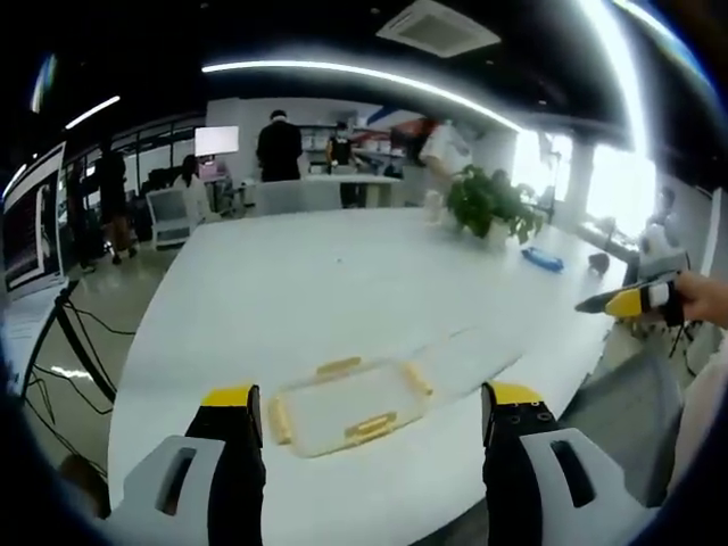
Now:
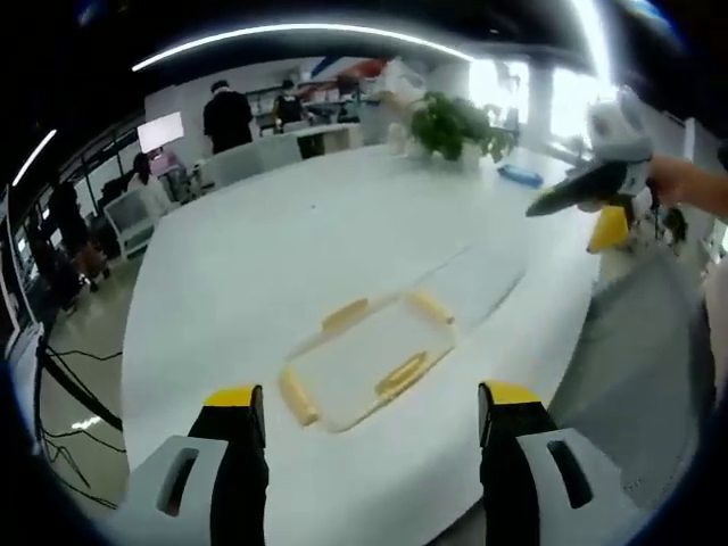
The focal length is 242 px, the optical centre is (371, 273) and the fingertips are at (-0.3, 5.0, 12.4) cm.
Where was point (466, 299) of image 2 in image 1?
[451, 376]
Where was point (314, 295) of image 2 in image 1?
[317, 342]
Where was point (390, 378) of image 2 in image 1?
[359, 427]
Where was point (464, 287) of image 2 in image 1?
[453, 364]
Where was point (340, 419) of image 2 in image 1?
[309, 448]
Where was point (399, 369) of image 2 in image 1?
[369, 421]
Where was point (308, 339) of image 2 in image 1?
[300, 379]
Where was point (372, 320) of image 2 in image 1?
[360, 377]
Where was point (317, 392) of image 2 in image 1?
[296, 422]
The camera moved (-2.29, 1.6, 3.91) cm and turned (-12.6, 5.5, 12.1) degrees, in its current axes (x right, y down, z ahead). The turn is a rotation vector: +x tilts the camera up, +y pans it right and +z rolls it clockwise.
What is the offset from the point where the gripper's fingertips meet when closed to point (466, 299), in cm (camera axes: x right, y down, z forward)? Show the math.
In image 1: (451, 376)
Lens distortion: too large to triangulate
Depth by eye ≈ 30.6 cm
Right of the camera ≈ 12.9 cm
Down from the camera ≈ 3.6 cm
Offset = (right, down, depth) - fingertips = (12.9, 3.6, 30.6) - (-0.3, 5.0, 12.4) = (13.2, -1.4, 18.2) cm
Would closing now pinch that exact spot? no
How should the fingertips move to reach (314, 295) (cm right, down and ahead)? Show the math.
In image 1: (317, 342)
Lens distortion: small
Without the rotation = (317, 342) rotated by (12.6, -5.5, -12.1) degrees = (305, 300)
Parallax in x = 305 - 314 = -9 px, too small to triangulate
Depth by eye ≈ 33.0 cm
Right of the camera = (x - centre x) × depth / focal length = (314 - 371) × 33.0 / 242 = -7.8 cm
Down from the camera = (y - centre y) × depth / focal length = (295 - 273) × 33.0 / 242 = 3.0 cm
Offset = (right, down, depth) - fingertips = (-7.8, 3.0, 33.0) - (-0.3, 5.0, 12.4) = (-7.5, -2.0, 20.6) cm
Would closing now pinch that exact spot? no
